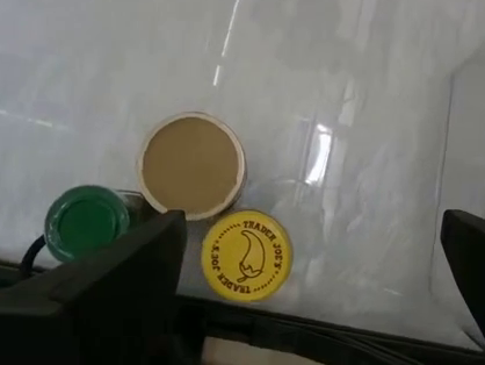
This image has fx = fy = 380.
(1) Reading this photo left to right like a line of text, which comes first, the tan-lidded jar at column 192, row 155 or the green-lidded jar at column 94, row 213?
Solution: the green-lidded jar
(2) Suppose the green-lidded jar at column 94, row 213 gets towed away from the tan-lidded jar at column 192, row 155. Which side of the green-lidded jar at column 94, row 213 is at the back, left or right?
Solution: right
